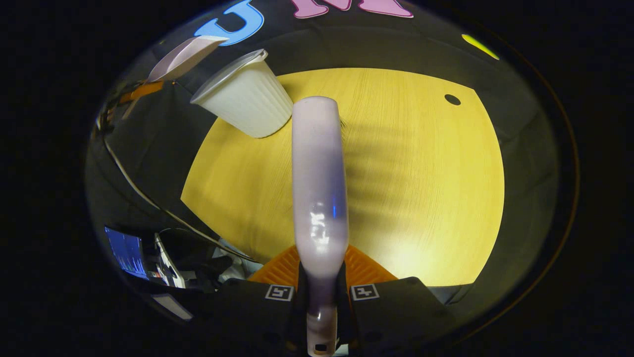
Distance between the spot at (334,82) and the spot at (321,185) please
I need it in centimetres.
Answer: ~45.2 centimeters.
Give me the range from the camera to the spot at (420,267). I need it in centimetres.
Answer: ~21.3 centimeters.
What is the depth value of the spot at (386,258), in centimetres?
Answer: ~24.4 centimeters.
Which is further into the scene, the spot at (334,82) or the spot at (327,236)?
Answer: The spot at (334,82).
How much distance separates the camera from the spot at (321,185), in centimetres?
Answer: ~10.0 centimeters.
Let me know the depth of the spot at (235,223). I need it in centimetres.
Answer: ~38.1 centimeters.
